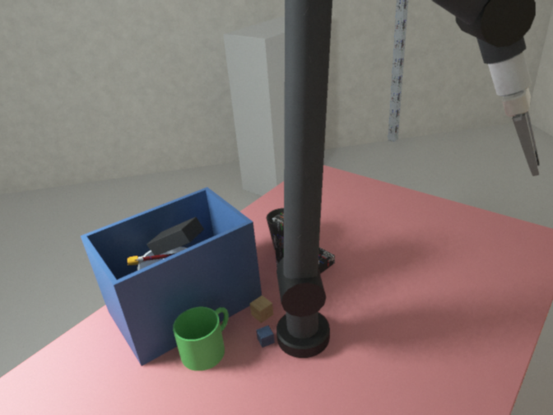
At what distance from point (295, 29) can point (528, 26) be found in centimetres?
36.5

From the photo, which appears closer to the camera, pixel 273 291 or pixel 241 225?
pixel 241 225

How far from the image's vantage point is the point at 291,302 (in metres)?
0.860

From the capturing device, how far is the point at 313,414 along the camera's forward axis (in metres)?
0.829

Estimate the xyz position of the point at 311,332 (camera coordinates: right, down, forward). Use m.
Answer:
(0.071, 0.252, 0.931)

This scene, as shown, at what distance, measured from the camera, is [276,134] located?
2851mm

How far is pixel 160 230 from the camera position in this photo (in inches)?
42.27

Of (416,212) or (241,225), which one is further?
(416,212)

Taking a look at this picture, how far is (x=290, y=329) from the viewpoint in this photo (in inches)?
36.98

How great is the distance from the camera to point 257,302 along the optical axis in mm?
1031

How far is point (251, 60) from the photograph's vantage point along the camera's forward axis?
2.655 meters

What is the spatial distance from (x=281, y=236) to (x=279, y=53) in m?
1.875

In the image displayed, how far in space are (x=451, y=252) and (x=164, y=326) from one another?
0.732m

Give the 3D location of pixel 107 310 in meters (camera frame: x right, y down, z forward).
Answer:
(-0.397, 0.243, 1.097)

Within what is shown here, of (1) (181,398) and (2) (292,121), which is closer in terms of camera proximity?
(2) (292,121)

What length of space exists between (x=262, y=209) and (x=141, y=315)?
60.2 cm

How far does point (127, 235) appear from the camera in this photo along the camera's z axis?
1.028 m

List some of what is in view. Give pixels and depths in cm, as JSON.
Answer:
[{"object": "box", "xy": [175, 236], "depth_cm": 97.0}, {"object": "mug", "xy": [198, 328], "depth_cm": 98.6}, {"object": "cube", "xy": [265, 336], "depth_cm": 95.5}, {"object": "block", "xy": [262, 309], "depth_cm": 101.2}]
